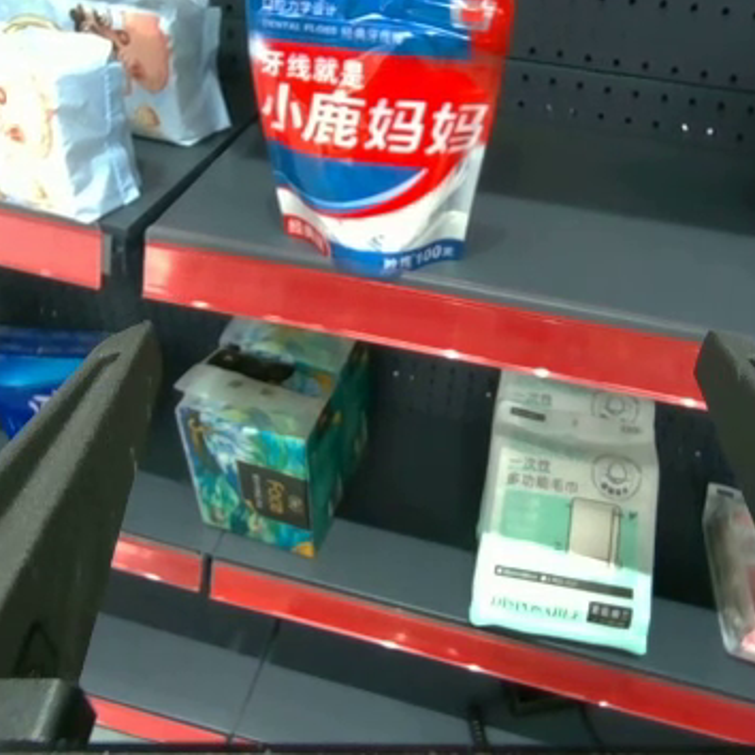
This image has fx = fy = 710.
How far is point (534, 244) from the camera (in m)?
0.48
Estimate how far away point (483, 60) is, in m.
0.37
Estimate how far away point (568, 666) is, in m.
0.67
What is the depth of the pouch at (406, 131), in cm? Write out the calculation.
Physical span ≈ 13.4 cm
Edge pixels: (263, 131), (491, 131)
Apparent span = 491 − 263 = 228 px
Distance = focal length × physical span / apparent span = 710 × 13.4 / 228 = 41.7 cm
